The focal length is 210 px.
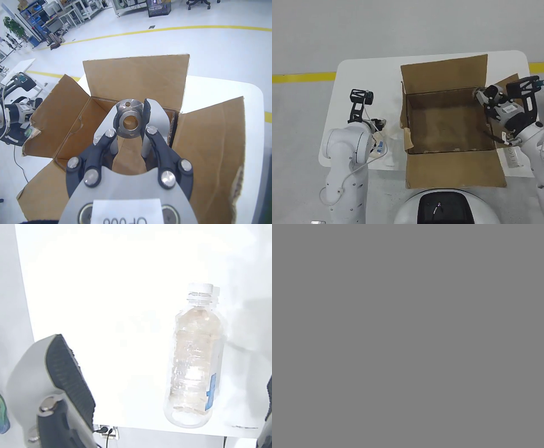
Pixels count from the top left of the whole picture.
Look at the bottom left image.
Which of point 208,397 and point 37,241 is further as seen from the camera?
point 37,241

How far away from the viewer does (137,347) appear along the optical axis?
1.095ft

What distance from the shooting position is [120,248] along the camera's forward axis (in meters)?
0.317

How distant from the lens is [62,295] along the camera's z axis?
374 mm

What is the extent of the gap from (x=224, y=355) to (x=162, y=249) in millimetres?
172

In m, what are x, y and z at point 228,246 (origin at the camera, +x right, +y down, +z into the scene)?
(0.117, -0.116, 0.255)

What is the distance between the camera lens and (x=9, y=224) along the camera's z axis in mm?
1200

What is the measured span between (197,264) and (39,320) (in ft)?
0.945

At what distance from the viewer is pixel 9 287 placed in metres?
1.280

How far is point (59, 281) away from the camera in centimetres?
37.2

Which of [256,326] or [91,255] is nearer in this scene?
[256,326]

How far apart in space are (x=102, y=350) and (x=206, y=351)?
0.178 m

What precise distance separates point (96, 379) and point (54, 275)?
186 millimetres

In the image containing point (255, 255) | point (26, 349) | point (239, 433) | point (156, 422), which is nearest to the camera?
point (255, 255)

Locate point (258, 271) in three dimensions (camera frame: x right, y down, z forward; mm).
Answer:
(153, -83, 244)

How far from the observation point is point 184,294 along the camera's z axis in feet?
0.952

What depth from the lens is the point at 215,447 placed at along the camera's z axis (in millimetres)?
938
